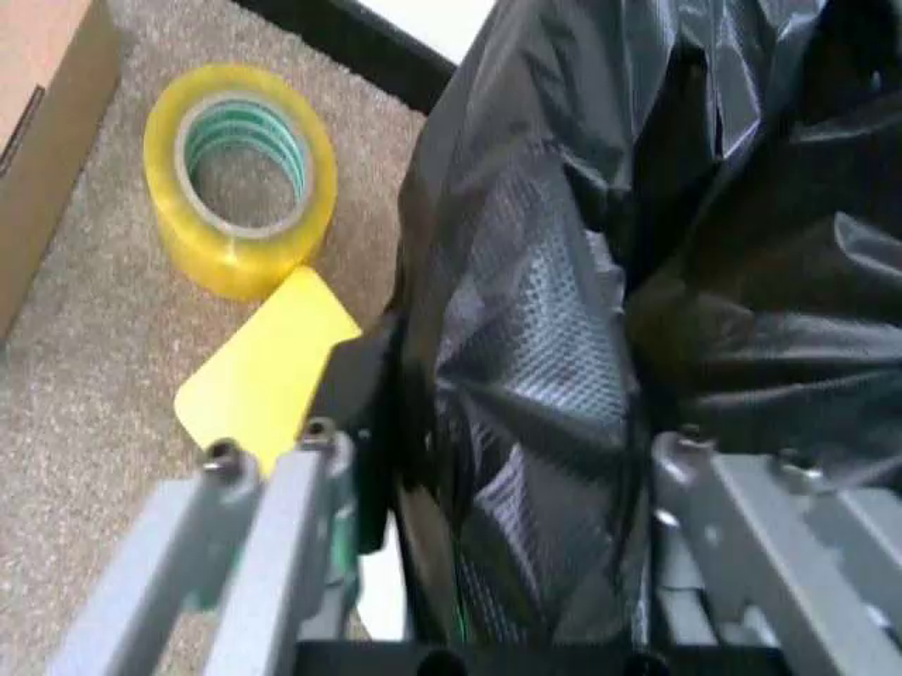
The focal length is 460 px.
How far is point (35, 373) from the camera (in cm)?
26.5
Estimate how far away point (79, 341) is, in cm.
27.7
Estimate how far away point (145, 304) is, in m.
0.30
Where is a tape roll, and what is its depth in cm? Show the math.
Position in the image: (223, 104)
Endpoints: (152, 202), (333, 155)
Apparent size = √((333 - 152)² + (202 - 155)²) = 187 px
Physical size ≈ 11.9 cm
Distance = focal length · physical size / apparent size = 460 · 11.9 / 187 = 29.3 cm
